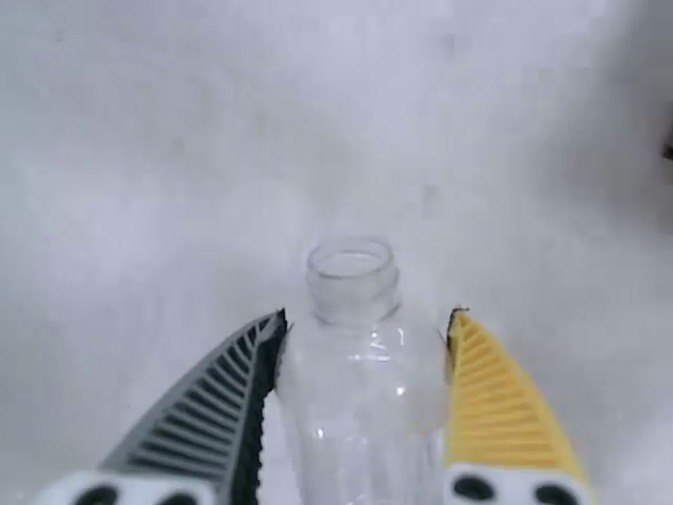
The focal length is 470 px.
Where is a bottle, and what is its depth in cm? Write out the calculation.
Pixel: (363, 388)
Endpoints: (279, 371), (444, 371)
Apparent size = 444 − 279 = 165 px
Actual size ≈ 4.0 cm
Depth = focal length × actual size ÷ apparent size = 470 × 4.0 ÷ 165 = 11.4 cm
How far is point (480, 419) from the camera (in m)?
0.090
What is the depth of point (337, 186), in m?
0.156
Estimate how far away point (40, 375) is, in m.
0.181
